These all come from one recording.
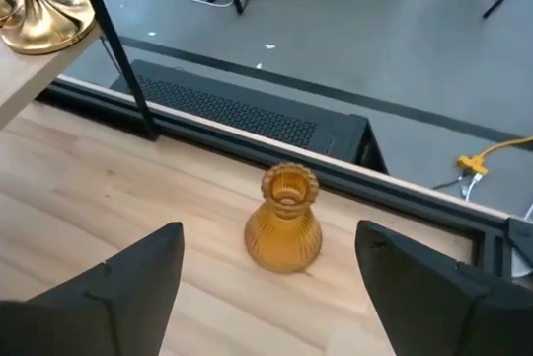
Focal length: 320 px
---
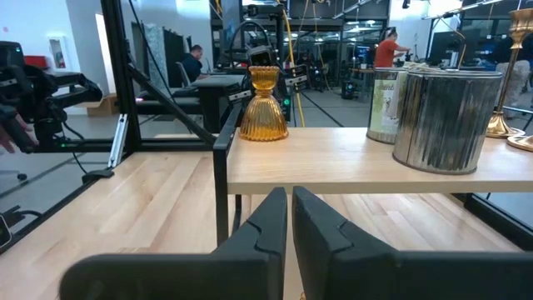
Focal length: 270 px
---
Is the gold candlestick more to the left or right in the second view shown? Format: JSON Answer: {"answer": "right"}
